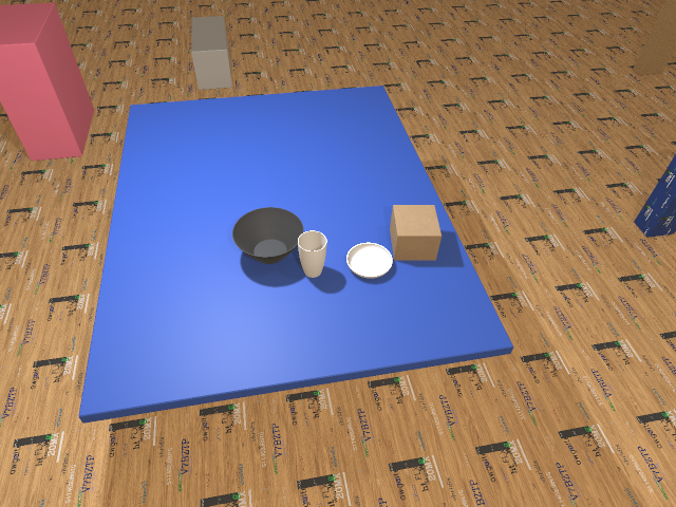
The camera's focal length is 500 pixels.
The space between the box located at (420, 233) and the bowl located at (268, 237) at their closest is 21.5 cm.
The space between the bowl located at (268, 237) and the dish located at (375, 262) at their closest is 11.6 cm.
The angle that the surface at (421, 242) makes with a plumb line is 0°.
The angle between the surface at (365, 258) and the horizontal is 0°.
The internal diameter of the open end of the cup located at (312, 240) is 6.2 cm.
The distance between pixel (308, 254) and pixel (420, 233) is 26.5 cm.
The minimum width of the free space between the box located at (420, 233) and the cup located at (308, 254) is 16.5 cm.
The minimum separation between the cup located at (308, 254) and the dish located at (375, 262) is 5.5 cm.
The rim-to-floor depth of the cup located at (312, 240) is 9.5 cm.
